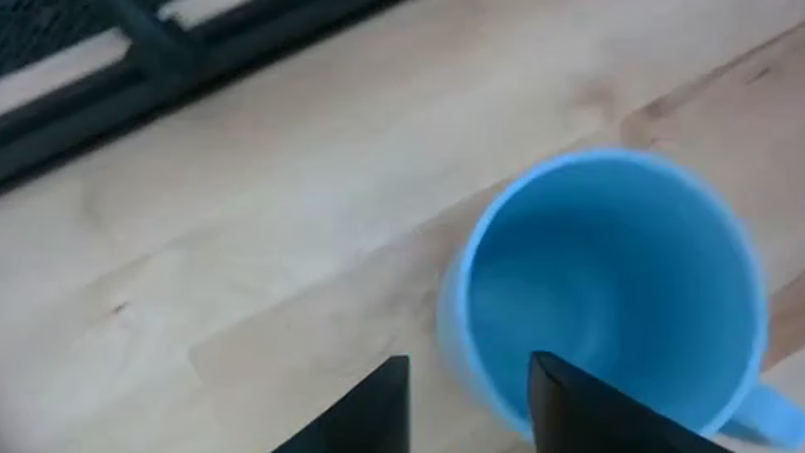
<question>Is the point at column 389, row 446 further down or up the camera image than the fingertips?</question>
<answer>Down</answer>
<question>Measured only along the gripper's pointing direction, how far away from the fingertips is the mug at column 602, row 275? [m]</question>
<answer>About 0.115 metres</answer>
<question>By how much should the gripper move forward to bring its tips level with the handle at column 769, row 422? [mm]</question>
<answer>About 39 millimetres</answer>
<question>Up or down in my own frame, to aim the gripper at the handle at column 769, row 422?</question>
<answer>Down</answer>
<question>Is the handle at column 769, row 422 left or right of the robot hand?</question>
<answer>Right</answer>
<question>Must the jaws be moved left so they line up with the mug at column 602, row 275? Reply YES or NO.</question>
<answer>NO</answer>
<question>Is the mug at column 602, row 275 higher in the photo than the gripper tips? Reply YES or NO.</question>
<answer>YES</answer>
